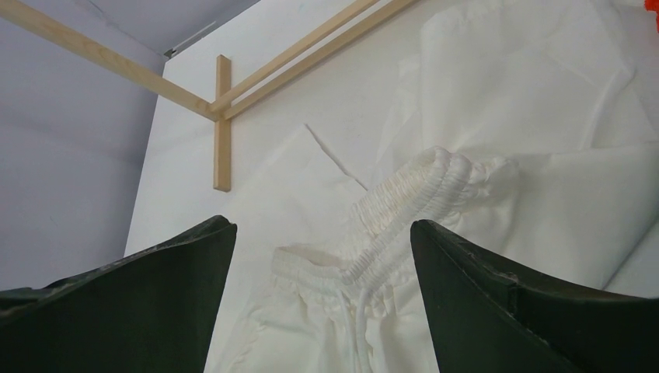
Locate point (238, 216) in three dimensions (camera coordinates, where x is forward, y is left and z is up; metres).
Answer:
(0.501, 0.132, -0.047)

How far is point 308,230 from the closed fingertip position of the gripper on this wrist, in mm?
269

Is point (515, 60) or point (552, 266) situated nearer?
point (552, 266)

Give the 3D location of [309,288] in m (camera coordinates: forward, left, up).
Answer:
(0.333, 0.017, -0.103)

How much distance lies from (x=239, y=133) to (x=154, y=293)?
500 millimetres

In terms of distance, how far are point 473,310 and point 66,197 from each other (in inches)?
31.50

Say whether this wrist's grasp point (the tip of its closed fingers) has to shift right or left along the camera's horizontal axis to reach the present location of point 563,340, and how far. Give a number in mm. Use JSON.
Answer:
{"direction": "right", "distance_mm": 42}

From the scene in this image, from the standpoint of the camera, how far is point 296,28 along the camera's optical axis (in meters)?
0.549

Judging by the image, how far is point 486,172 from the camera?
0.248 meters

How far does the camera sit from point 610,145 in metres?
0.262

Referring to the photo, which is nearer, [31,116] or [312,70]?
[312,70]

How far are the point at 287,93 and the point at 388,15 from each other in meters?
0.181

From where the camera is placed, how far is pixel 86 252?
678 mm

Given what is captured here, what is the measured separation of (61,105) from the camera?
26.59 inches

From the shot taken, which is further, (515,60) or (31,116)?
(31,116)

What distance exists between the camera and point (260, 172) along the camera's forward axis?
0.500 m

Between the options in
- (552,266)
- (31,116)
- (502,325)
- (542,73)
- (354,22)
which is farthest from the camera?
(31,116)

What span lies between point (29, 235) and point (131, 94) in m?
0.370

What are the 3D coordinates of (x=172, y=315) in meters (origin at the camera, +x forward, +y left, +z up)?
(0.091, 0.042, -0.036)

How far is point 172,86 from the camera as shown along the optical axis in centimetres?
49.9

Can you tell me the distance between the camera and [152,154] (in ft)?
2.390

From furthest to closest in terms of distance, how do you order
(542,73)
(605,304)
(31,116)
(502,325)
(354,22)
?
(31,116) > (354,22) > (542,73) > (502,325) > (605,304)

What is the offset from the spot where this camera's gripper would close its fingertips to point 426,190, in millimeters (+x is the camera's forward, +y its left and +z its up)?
(101, -77, 14)

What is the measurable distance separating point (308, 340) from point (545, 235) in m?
0.241

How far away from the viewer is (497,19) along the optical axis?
13.55 inches

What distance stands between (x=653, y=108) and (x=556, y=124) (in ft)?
0.199

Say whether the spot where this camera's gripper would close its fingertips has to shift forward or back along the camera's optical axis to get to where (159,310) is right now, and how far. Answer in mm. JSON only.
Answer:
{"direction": "back", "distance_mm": 65}
